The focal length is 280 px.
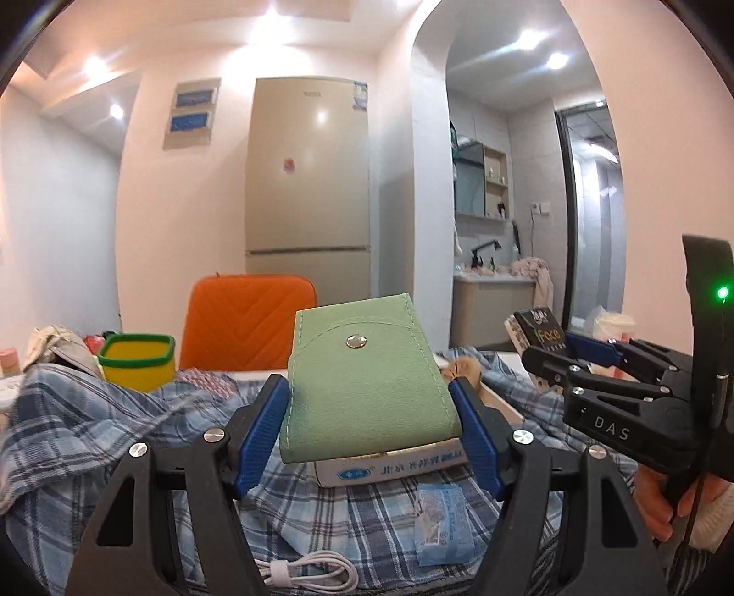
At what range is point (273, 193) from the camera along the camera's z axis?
101.0 cm

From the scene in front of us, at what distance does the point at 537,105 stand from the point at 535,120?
147 mm

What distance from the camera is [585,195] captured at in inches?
92.85

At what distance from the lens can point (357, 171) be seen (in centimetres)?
110.5

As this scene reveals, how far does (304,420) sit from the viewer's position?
104 mm

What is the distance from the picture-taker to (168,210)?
1.267 metres

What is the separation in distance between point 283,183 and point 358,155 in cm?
34.8

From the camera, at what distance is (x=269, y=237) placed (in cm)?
104.0

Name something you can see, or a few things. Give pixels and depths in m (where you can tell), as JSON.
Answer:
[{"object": "coiled white cable", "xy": [307, 570]}, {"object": "small blue packet", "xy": [442, 523], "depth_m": 0.162}, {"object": "orange chair", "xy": [247, 325], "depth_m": 0.589}, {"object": "yellow tub", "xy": [137, 361], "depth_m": 0.305}, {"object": "green pouch", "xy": [367, 381], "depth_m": 0.118}, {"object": "blue plaid shirt", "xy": [114, 427]}]

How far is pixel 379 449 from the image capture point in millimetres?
96

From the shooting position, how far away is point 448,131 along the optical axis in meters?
1.279

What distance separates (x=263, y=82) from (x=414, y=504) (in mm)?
1421

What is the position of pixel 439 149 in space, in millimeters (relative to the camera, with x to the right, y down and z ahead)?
(391, -825, 1285)

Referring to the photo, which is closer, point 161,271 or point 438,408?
point 438,408

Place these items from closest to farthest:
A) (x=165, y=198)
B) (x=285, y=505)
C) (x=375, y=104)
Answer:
1. (x=285, y=505)
2. (x=165, y=198)
3. (x=375, y=104)

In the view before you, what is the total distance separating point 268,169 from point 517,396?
1.106 metres

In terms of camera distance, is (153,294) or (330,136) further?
(153,294)

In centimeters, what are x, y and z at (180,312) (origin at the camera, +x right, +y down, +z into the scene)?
(-108.3, 3.8, 140.3)
